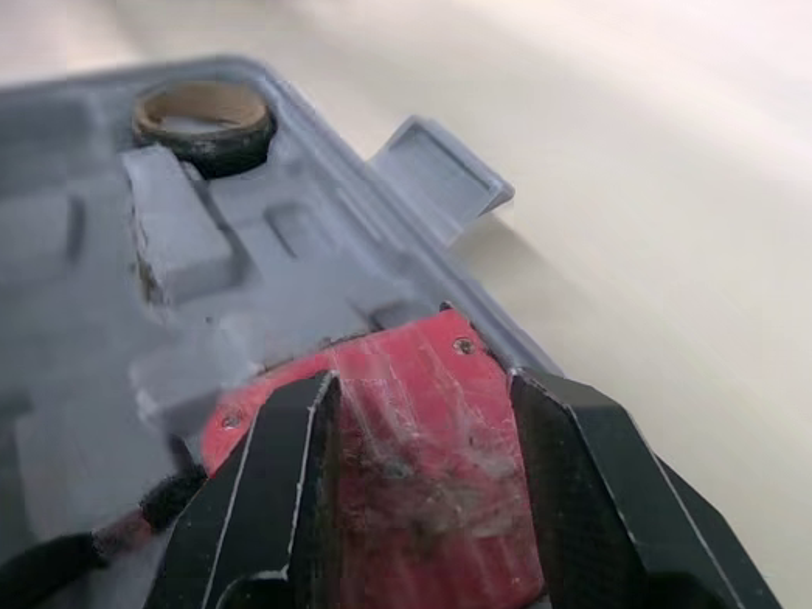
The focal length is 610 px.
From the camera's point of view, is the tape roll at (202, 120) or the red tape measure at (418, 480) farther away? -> tape roll
